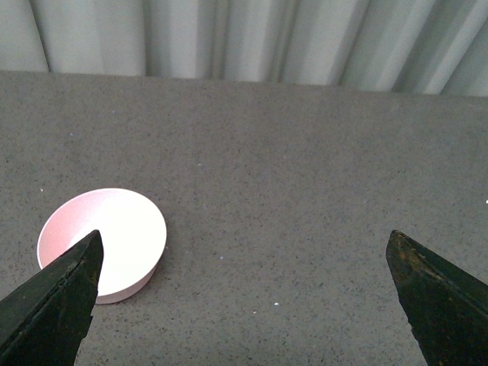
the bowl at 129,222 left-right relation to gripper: Left
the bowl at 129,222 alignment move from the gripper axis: 10.0 cm left and 18.4 cm down
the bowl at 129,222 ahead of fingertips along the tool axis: 22.7 cm
